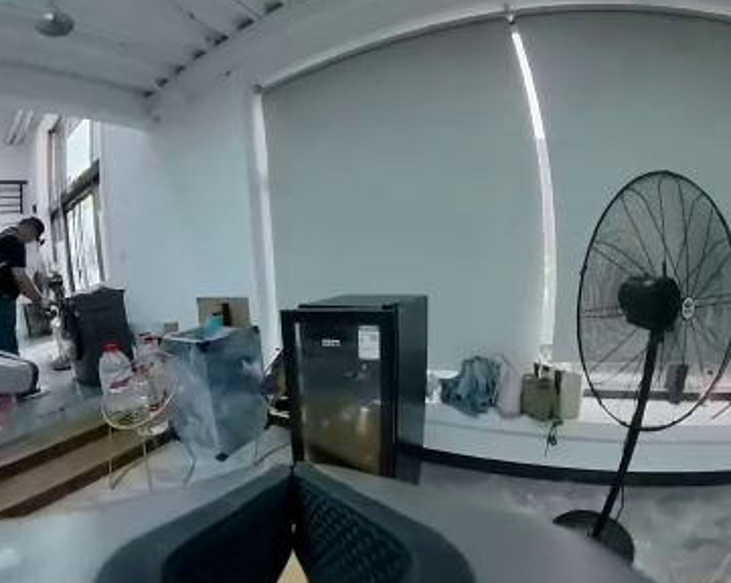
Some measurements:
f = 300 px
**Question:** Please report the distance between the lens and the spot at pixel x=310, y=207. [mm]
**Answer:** 1947 millimeters

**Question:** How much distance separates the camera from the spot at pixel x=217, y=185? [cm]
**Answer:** 198 centimeters

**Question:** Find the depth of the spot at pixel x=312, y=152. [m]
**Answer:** 1.89 meters

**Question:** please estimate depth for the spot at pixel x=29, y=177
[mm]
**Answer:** 3812 millimeters

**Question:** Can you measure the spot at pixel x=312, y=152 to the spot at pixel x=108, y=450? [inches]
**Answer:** 93 inches

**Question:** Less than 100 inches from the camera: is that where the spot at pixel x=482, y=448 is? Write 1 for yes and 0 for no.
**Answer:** 1

